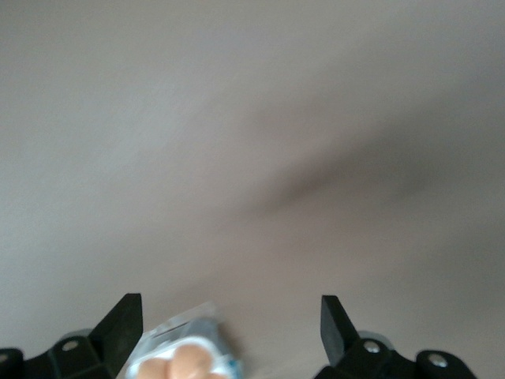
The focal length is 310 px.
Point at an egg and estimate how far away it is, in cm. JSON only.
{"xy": [192, 361], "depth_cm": 30.5}
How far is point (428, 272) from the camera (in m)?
0.311
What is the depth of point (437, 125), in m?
0.271
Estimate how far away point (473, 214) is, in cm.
29.2
